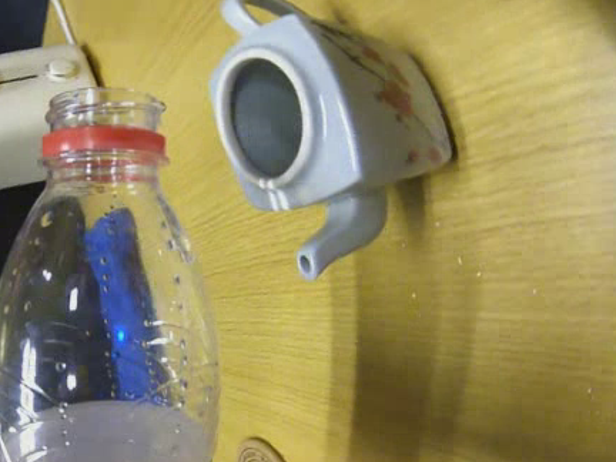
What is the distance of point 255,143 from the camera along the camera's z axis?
6.71 inches

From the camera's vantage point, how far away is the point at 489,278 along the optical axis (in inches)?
7.12

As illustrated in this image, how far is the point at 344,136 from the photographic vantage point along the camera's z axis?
132 millimetres

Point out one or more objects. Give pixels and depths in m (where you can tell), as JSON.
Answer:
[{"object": "table", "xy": [553, 318]}, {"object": "open teapot", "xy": [324, 126], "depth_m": 0.134}, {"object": "uncapped bottle", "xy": [103, 388], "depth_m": 0.076}]

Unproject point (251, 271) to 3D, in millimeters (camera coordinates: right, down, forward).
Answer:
(-43, 35, 341)

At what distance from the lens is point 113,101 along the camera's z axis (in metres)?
0.10

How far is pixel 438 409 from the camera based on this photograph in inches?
8.09

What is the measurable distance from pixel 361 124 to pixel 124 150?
0.07 m

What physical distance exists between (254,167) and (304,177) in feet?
0.09

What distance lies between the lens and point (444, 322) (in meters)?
0.20

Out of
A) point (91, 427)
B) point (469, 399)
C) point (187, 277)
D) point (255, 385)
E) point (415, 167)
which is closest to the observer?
point (91, 427)

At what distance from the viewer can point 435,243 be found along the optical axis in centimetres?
20.2

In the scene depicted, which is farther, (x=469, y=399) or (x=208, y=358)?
(x=469, y=399)

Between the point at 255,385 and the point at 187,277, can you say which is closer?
the point at 187,277

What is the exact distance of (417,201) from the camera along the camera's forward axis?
0.21m

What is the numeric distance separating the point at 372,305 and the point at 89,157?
184 millimetres

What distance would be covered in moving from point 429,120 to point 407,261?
0.08 meters

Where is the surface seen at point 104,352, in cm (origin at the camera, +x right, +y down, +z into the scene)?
(-3.9, 2.7, 7.8)
